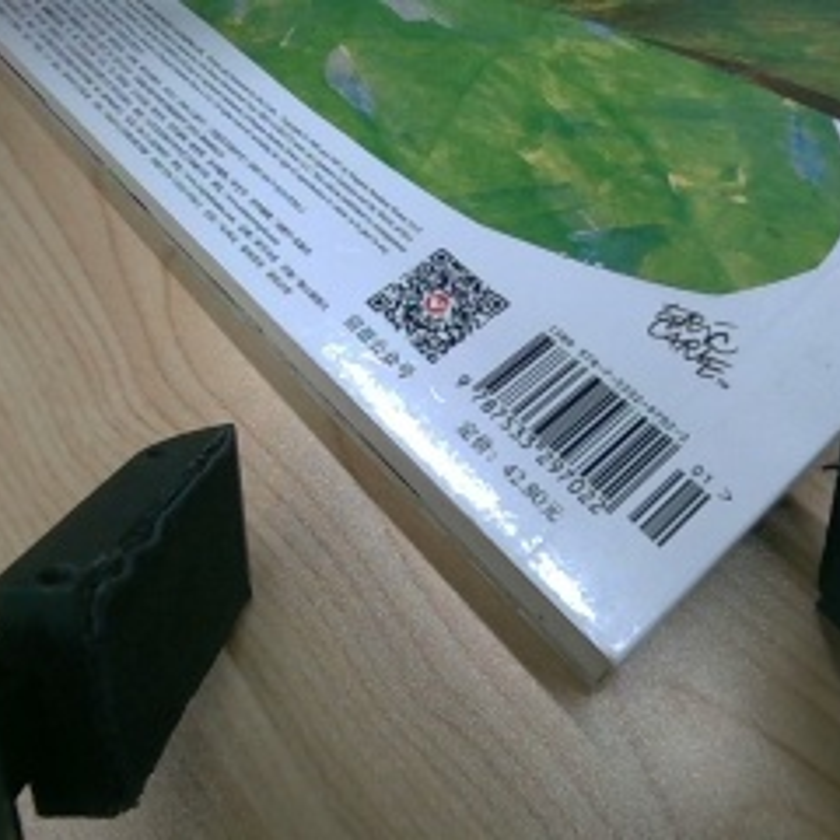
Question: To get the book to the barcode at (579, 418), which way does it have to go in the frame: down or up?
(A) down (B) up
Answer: A

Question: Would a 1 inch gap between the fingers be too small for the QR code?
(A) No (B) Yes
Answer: A

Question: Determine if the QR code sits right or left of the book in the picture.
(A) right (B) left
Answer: B

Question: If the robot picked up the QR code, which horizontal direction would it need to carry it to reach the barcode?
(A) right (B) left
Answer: A

